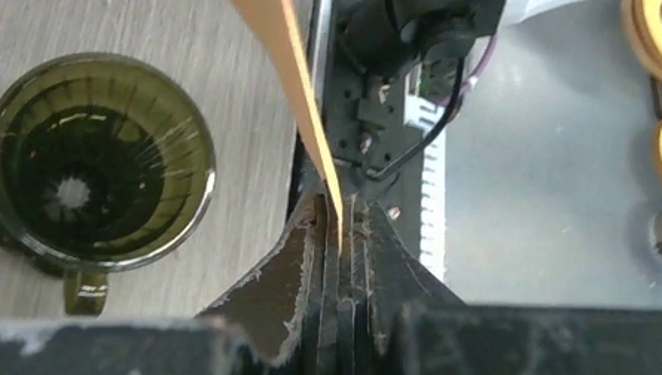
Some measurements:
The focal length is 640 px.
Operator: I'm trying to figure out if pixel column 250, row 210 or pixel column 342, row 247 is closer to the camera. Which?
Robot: pixel column 342, row 247
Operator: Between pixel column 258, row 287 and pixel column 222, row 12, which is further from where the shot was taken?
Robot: pixel column 222, row 12
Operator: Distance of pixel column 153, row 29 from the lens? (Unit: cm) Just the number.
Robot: 42.0
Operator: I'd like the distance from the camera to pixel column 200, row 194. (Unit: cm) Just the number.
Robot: 32.9
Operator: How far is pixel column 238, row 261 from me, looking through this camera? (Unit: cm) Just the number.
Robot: 41.9
